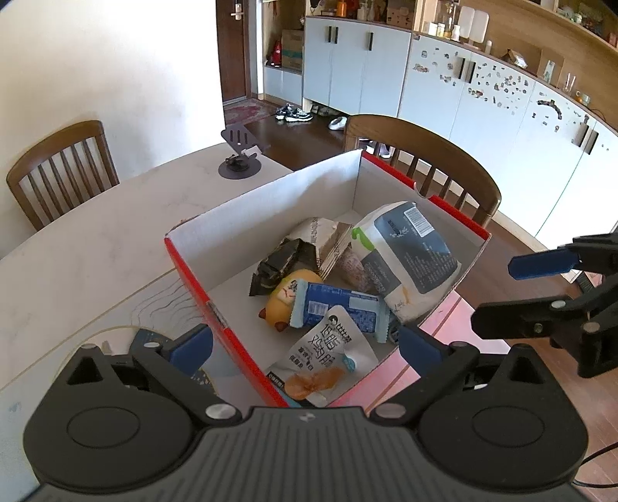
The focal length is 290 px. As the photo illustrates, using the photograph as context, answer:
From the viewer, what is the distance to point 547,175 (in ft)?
3.766

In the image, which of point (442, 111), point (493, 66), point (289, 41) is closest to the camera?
point (493, 66)

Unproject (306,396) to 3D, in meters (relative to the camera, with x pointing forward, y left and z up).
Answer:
(0.256, 0.003, -0.135)

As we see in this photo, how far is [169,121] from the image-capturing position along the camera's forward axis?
1017mm

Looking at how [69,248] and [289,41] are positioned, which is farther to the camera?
[289,41]

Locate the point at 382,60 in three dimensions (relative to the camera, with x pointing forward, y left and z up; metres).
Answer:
(1.550, -0.492, 1.328)

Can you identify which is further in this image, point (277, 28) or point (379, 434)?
point (277, 28)

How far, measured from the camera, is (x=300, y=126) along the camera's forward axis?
2.256m

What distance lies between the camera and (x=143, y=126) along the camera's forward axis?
950 mm

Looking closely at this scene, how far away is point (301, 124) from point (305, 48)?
0.704 meters

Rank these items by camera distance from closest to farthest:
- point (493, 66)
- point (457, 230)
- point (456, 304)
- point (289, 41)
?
1. point (457, 230)
2. point (456, 304)
3. point (493, 66)
4. point (289, 41)

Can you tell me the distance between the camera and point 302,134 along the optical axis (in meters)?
2.160

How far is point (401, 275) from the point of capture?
28.0cm

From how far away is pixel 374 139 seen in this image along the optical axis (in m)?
0.670

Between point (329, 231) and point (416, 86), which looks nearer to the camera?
point (329, 231)

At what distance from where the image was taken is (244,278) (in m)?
0.347

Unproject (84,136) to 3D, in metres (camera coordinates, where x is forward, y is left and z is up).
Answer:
(0.730, 0.826, 0.445)

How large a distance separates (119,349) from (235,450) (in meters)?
0.320

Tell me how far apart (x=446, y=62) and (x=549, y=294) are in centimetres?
149.8

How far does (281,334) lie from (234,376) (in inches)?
2.73

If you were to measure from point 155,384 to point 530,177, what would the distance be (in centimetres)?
184.0

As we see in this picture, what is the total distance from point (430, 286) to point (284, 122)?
238.4 centimetres

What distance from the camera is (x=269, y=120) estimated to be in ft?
7.620
